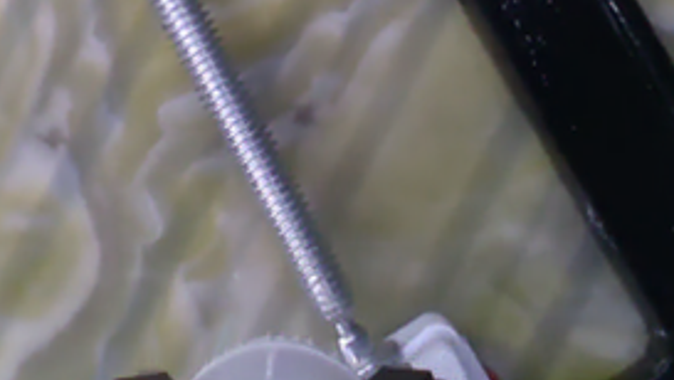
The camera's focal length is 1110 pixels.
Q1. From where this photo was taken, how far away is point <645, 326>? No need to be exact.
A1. approx. 36 centimetres

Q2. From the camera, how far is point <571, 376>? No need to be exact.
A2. approx. 36 centimetres

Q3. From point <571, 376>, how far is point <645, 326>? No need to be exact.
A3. approx. 3 centimetres

